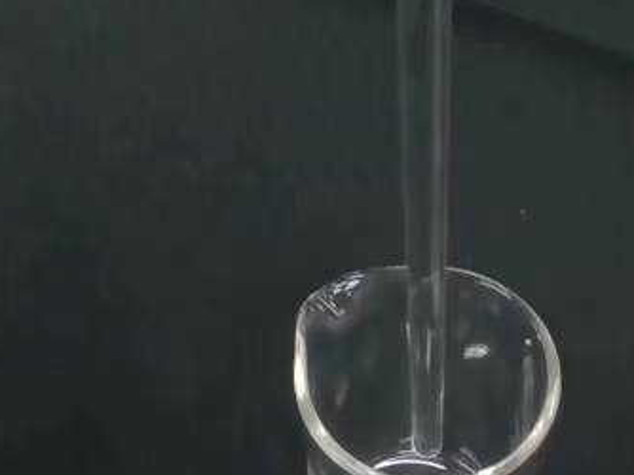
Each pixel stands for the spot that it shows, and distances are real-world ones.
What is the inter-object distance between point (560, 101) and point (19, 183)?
222 mm

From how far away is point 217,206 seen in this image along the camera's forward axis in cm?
45.7

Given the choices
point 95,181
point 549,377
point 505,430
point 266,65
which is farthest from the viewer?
point 266,65

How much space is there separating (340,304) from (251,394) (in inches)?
3.85

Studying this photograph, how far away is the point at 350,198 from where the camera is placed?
1.502 feet

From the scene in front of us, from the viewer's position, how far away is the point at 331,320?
1.029 ft

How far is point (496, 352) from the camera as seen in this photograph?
314mm

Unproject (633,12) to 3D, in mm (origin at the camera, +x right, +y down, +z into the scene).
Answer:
(144, -103, 525)

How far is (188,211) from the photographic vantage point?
1.492 ft

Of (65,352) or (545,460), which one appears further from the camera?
(65,352)

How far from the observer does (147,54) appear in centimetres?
51.3

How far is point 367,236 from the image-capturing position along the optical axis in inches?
17.53

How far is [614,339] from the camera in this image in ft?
1.350

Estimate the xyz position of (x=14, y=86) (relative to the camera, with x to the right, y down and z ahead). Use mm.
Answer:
(-124, -62, 501)

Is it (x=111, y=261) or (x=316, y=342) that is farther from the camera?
(x=111, y=261)

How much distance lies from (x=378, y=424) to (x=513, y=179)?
0.494 feet

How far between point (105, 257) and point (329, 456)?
18.7 cm

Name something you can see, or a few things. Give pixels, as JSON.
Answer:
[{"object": "thin glass rod", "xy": [426, 166]}]
